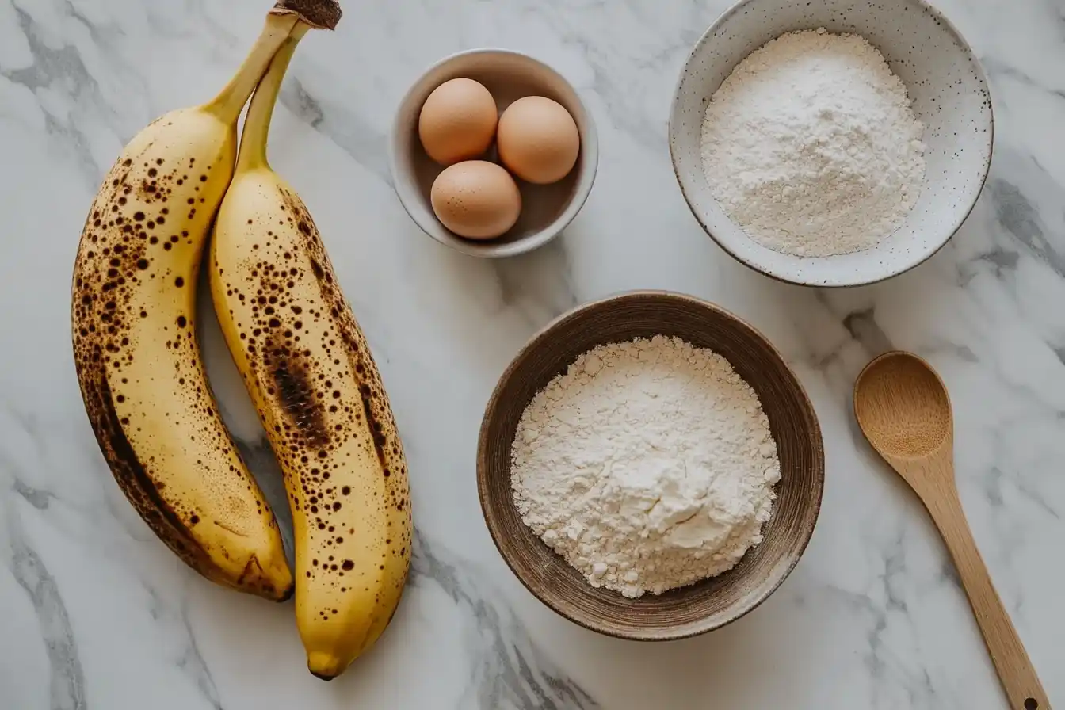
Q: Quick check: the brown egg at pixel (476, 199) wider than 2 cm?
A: yes
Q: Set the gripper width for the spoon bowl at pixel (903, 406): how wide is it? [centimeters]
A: 5.2 cm
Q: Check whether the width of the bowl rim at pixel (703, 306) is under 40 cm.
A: yes
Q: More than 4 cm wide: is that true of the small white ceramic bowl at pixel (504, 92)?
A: yes
